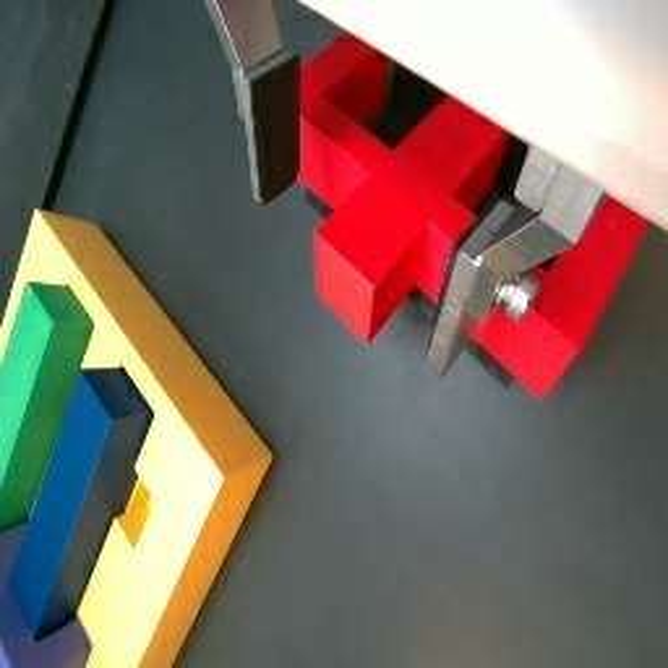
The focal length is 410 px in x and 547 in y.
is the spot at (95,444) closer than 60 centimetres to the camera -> Yes
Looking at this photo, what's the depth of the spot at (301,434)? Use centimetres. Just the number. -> 27.0
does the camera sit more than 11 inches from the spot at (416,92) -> No
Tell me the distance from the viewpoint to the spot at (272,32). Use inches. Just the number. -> 5.9
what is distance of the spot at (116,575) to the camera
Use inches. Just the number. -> 10.6
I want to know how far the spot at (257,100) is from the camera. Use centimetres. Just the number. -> 15.0
